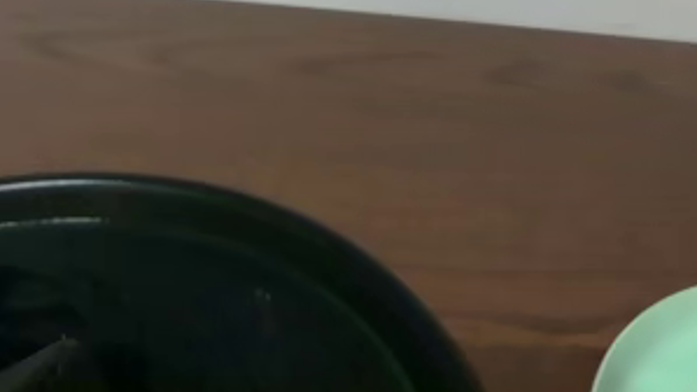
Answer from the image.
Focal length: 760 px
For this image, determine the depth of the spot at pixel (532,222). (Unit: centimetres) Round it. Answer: ~40 centimetres
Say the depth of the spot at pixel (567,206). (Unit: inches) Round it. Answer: ~16 inches
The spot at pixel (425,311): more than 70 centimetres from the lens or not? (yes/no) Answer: no
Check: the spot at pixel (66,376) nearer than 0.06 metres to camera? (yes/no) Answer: no
